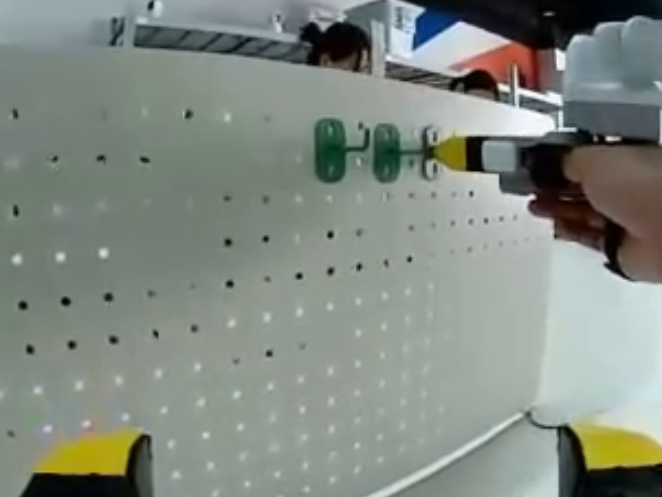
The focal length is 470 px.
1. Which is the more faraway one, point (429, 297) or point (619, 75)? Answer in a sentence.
Point (429, 297) is further.
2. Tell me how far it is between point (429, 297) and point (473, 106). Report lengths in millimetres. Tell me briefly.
Looks like 178 millimetres.
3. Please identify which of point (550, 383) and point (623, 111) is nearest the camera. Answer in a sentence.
The closer one is point (623, 111).
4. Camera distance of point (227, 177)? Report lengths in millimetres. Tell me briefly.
About 276 millimetres from the camera.
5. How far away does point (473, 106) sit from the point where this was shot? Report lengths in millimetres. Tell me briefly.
398 millimetres.
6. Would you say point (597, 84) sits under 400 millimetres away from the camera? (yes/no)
Yes
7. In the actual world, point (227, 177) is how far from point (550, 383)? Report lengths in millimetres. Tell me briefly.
Best guess: 565 millimetres.
